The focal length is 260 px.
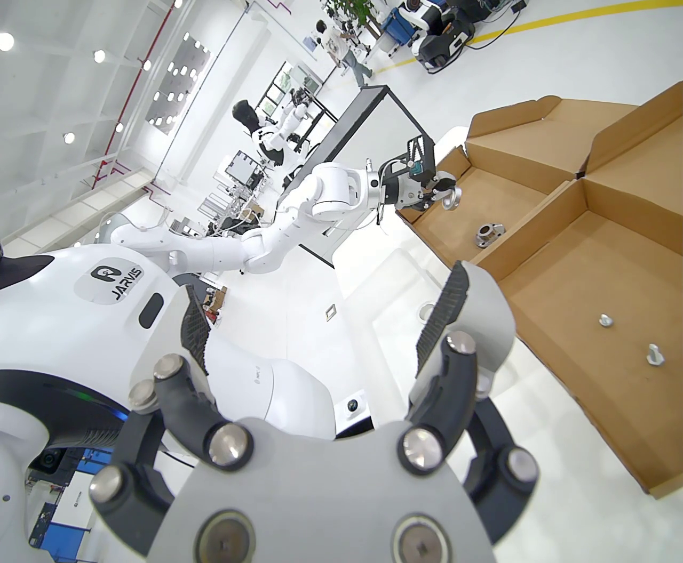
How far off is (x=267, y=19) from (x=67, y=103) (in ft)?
10.87

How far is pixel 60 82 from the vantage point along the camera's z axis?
3183 mm

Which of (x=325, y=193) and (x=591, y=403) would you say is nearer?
(x=591, y=403)

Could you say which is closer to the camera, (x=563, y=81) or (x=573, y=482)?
(x=573, y=482)

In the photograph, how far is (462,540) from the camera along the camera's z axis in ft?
0.14

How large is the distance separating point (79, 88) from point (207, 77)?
1889mm

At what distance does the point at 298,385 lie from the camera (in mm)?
539

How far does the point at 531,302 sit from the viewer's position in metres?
0.37

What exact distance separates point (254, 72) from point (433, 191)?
5173mm

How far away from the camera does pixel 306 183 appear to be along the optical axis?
0.51m

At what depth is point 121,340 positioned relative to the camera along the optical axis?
12.52 inches

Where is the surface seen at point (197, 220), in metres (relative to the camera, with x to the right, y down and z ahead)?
(-2.938, -1.100, 5.704)

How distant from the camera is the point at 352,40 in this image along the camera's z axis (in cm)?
413.7

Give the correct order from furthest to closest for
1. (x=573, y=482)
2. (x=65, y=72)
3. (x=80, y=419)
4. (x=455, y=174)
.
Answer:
(x=65, y=72) → (x=455, y=174) → (x=80, y=419) → (x=573, y=482)

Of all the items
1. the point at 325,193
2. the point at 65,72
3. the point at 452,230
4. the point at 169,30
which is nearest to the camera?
the point at 325,193

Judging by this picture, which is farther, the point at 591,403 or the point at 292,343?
the point at 292,343

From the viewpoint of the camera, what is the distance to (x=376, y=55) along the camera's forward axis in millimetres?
4397

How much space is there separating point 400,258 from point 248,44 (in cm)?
531.0

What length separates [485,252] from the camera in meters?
0.40

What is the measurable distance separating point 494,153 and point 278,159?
164.2 centimetres

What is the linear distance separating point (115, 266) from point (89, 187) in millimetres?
6442

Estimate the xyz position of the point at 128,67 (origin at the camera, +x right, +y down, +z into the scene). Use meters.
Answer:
(-3.414, -3.460, 4.106)

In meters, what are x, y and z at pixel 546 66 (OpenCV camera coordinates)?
(1.541, -1.433, 1.620)
